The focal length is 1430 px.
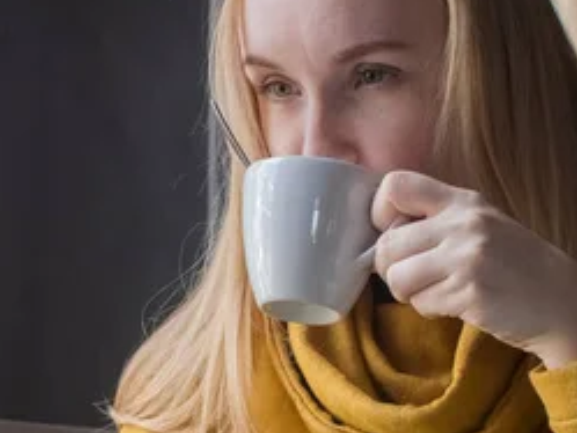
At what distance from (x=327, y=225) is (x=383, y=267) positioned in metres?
0.04

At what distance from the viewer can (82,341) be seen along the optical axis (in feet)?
5.71

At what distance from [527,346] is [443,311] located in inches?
2.4

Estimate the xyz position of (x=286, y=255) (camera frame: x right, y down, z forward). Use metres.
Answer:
(0.00, 0.02, 0.83)

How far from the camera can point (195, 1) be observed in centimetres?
220

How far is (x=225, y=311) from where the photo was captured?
3.77 ft

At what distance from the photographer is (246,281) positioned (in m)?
1.14

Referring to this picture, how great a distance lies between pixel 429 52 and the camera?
102 centimetres

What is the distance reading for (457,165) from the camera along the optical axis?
1022 mm

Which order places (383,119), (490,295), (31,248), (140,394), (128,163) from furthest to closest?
1. (128,163)
2. (31,248)
3. (140,394)
4. (383,119)
5. (490,295)

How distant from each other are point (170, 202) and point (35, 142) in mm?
441

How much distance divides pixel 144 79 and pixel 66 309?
0.41 metres

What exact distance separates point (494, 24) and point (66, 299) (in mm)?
808

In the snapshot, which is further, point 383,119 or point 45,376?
point 45,376

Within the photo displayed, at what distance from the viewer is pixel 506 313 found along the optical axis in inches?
31.8

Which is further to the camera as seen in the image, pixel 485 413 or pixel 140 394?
pixel 140 394

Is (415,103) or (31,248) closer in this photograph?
(415,103)

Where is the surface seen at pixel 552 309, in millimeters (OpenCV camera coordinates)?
(149, 52, 811)

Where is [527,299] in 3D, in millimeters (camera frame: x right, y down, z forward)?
(134, 47, 806)

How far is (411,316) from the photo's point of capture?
1.10 metres

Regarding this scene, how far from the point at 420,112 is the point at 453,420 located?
21 cm

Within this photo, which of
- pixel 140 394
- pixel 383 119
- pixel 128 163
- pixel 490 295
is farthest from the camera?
pixel 128 163

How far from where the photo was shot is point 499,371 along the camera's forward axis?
1005 millimetres
